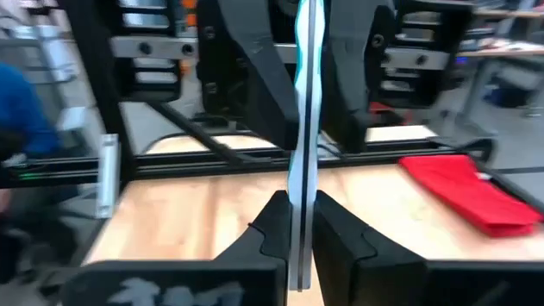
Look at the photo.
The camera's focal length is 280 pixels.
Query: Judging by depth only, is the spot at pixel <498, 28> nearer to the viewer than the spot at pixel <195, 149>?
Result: No
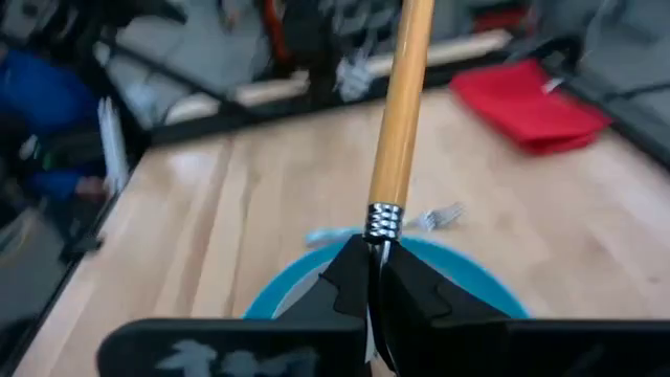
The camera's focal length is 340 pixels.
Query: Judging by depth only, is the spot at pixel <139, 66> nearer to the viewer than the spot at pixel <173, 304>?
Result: No
